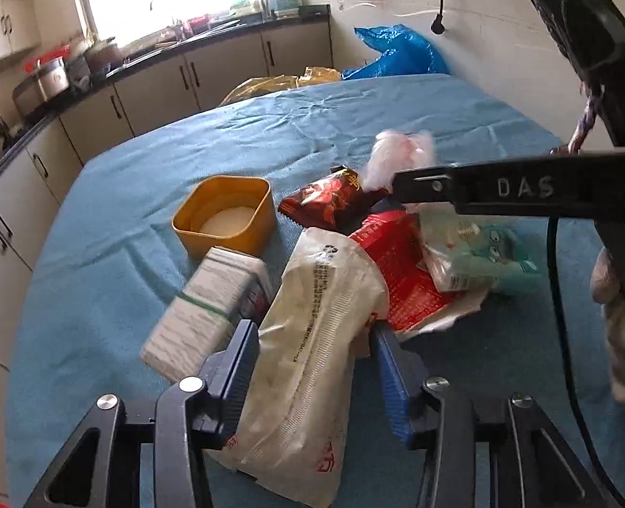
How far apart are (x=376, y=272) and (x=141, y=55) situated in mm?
1894

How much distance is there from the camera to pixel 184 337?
12.5 centimetres

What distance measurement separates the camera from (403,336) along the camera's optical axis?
0.443 ft

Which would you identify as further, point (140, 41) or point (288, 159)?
point (140, 41)

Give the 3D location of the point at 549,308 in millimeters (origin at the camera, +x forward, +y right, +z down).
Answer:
(146, 157, 37)

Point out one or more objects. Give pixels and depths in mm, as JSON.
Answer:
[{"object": "blue-covered counter", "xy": [135, 199], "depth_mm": 271}, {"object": "pale printed bag", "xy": [311, 363], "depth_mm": 106}]

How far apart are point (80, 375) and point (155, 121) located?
1.41 metres

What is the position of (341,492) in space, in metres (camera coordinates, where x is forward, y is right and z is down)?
(0.102, 0.013, 0.109)

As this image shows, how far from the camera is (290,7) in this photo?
4.175 feet

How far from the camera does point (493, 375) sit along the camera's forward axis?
0.13 metres

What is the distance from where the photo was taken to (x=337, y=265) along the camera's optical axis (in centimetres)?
12.0

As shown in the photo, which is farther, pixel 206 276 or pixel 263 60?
pixel 263 60

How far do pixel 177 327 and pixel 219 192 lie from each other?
12.5cm

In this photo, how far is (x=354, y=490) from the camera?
0.333 ft

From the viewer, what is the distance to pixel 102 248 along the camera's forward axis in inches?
8.89

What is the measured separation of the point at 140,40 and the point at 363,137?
1849 millimetres

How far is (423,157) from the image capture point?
15.8 centimetres

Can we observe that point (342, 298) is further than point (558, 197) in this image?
Yes
